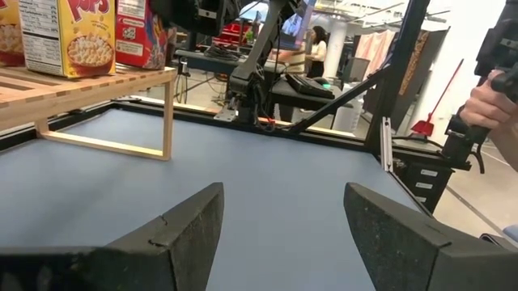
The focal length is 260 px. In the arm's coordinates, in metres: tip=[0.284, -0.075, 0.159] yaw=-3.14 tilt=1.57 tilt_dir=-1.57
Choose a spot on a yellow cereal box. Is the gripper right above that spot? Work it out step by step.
Yellow cereal box: pixel (13, 48)
Where the gripper would land: below the image
Offset right in the image ≈ -0.261 m
Offset up in the image ≈ 0.173 m
Image right, in the arm's axes = (cos(yaw), sin(yaw)) = (cos(-3.14), sin(-3.14)) = (-1.000, -0.002)
Image up, in the arm's axes = (-sin(yaw), cos(yaw)) = (0.002, -1.000)
Move = offset right · image right + offset up · image up = -0.261 · (-1.000, -0.002) + 0.173 · (0.002, -1.000) = (0.261, -0.172) m
Goal = tip + move = (0.284, -0.075) + (0.261, -0.172) = (0.545, -0.247) m
Distance to move = √(0.261² + (-0.172)²) = 0.313 m
Lined up (within 0.02 m)? 0.313 ≥ 0.02, so no
